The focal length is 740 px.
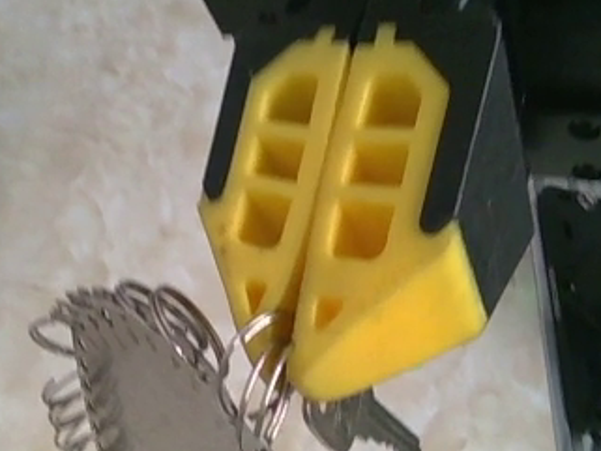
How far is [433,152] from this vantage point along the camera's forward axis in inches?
4.97

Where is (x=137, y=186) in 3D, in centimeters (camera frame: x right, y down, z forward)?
(-10.7, -2.6, 47.6)

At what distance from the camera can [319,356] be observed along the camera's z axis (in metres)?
0.13

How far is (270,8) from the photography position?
170mm

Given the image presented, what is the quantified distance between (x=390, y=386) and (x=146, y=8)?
352 mm

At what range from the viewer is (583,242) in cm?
54.2

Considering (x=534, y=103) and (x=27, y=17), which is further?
(x=27, y=17)

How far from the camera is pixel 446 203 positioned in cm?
12.3

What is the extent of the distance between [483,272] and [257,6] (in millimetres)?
79

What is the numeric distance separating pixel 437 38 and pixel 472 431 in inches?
13.75

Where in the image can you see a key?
[367, 423]

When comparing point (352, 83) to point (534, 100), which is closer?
point (352, 83)

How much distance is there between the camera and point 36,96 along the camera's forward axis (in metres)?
0.50

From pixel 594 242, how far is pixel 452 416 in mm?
184

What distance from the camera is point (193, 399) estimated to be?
144 millimetres

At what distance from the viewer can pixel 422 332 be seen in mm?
134

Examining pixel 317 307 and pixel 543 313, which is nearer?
pixel 317 307

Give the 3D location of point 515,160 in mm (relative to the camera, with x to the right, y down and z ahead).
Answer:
(41, -12, 146)
